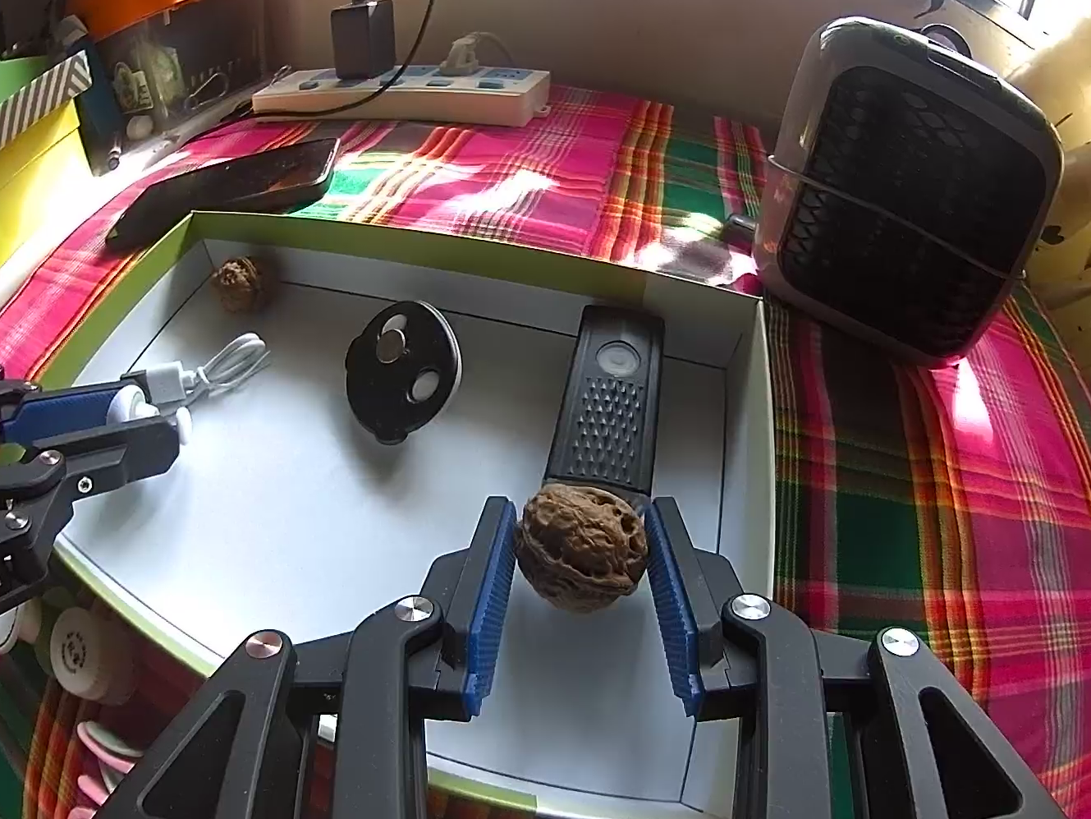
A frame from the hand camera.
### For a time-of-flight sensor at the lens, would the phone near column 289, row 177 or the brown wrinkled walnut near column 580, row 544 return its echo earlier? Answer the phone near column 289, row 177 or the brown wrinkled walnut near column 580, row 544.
the brown wrinkled walnut

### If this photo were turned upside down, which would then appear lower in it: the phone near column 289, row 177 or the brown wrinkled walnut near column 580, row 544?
the phone

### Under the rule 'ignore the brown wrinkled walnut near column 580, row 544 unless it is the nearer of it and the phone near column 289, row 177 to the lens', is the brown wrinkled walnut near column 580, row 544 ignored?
no

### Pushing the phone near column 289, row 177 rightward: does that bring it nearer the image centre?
yes

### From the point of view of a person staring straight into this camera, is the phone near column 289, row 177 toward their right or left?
right

